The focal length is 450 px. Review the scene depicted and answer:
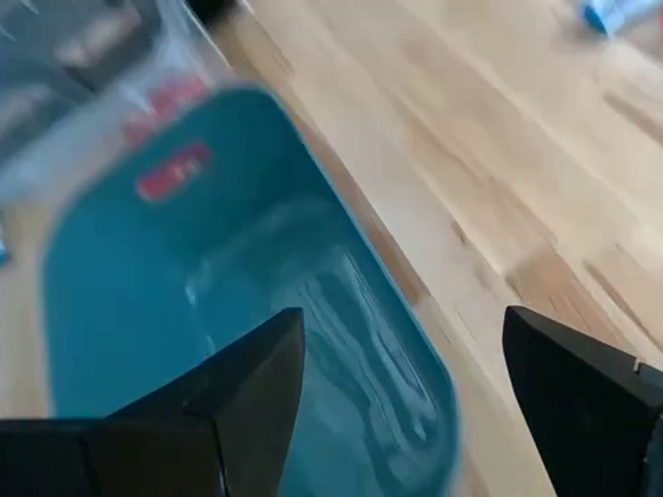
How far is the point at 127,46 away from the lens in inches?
22.27

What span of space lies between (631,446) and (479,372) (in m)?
0.22

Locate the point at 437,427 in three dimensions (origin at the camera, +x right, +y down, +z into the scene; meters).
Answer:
(0.064, 0.108, 0.266)

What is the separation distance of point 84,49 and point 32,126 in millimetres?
164

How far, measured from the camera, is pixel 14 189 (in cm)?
31.9

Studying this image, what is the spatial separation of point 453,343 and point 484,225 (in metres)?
0.09

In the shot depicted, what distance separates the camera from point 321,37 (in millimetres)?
459

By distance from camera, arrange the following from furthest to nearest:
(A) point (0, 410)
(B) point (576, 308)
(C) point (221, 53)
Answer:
1. (C) point (221, 53)
2. (A) point (0, 410)
3. (B) point (576, 308)

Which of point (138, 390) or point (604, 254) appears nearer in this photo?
point (604, 254)

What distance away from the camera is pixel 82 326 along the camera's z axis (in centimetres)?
29.2

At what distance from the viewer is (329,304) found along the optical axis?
33.3cm

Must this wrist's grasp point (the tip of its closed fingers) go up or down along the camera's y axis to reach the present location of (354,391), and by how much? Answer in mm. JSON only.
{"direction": "down", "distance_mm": 76}

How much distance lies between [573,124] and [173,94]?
279 mm

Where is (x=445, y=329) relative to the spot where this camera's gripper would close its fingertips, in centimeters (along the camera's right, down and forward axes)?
(5.6, 3.5, 18.3)

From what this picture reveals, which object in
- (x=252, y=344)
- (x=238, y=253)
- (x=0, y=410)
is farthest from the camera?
(x=0, y=410)

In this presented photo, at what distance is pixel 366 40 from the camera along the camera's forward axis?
1.406 ft

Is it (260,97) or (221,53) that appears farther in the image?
(221,53)

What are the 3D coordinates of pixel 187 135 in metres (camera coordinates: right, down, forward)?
(-0.097, -0.077, 0.313)

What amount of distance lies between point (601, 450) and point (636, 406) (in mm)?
12

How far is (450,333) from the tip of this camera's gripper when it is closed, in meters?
0.19

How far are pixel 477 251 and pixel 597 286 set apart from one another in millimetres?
77

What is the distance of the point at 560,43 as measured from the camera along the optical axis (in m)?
0.34

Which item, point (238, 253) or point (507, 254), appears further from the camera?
point (238, 253)

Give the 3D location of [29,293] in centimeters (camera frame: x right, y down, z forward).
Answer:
(-31.6, 4.7, 49.6)

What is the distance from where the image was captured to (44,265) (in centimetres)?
29.7

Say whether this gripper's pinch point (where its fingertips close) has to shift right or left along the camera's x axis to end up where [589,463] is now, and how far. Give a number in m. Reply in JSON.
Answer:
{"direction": "right", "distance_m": 0.022}

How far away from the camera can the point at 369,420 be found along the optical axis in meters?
0.29
